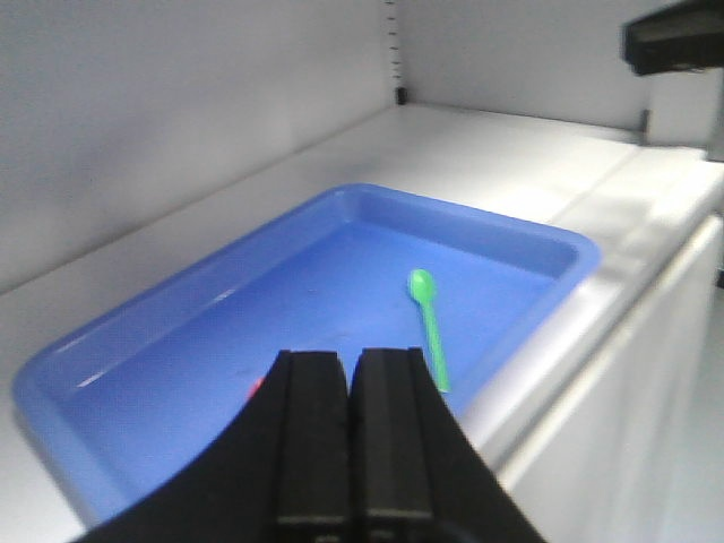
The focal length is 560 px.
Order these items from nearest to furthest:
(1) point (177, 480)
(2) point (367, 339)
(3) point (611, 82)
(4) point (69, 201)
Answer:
(1) point (177, 480)
(2) point (367, 339)
(4) point (69, 201)
(3) point (611, 82)

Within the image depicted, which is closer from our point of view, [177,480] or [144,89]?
[177,480]

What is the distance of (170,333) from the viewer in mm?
423

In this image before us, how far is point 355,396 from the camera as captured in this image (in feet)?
0.326

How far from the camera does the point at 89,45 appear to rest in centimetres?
52.8

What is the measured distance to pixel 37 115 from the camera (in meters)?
0.513

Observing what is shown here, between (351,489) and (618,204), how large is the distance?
0.481 m

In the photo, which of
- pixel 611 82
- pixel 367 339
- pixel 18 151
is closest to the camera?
pixel 367 339

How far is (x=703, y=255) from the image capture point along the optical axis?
0.488 meters

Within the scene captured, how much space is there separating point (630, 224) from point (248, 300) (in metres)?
0.317

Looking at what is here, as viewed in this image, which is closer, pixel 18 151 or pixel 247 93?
pixel 18 151

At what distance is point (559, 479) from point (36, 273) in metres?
0.498

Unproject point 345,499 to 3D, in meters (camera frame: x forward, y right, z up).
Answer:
(0.074, 0.000, -0.033)

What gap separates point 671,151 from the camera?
55.9cm

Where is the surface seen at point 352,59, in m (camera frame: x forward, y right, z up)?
(0.754, 0.004, 0.256)

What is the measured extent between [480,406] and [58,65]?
18.51 inches

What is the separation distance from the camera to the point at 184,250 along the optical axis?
1.792ft

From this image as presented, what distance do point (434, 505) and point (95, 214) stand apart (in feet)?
1.885

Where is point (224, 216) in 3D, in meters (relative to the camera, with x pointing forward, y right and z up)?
(0.598, -0.134, 0.034)

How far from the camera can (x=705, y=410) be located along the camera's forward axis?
3.670ft

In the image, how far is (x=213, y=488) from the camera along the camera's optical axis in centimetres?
7.2

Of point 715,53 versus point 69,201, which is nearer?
point 715,53

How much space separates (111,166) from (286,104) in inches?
9.08
